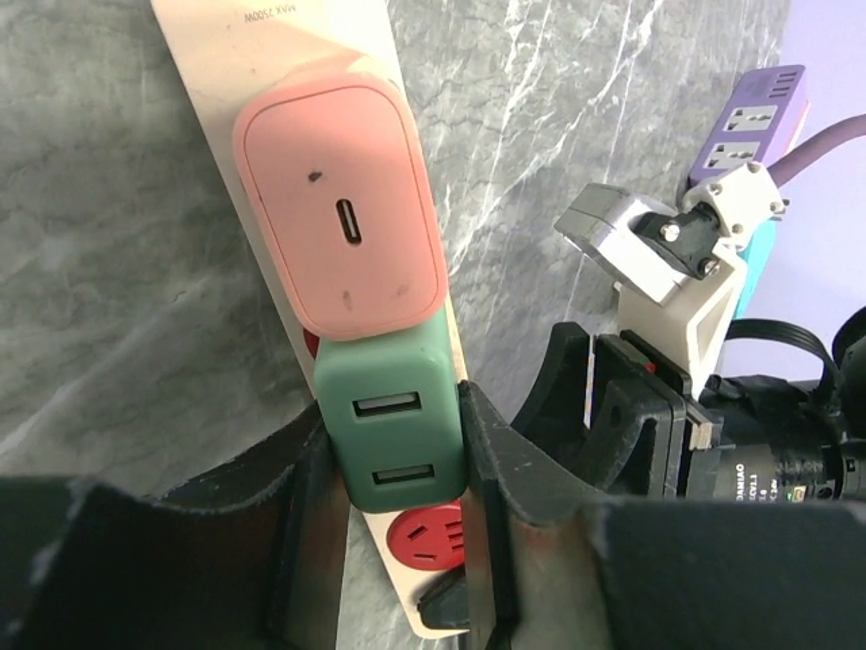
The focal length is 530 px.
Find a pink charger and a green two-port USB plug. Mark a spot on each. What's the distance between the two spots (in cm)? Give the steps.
Pink charger: pixel (341, 224), depth: about 9.9 cm
Green two-port USB plug: pixel (395, 428), depth: about 11.0 cm
Offset in the image plane: about 4.1 cm
Depth offset = 11.0 - 9.9 = 1.1 cm
Distance = sqrt(offset in the image plane^2 + depth offset^2) = sqrt(4.1^2 + 1.1^2) = 4.2 cm
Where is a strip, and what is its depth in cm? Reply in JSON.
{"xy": [217, 56], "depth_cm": 11.5}
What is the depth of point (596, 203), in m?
0.188
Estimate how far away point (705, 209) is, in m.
0.164
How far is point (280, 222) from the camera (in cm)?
9.8
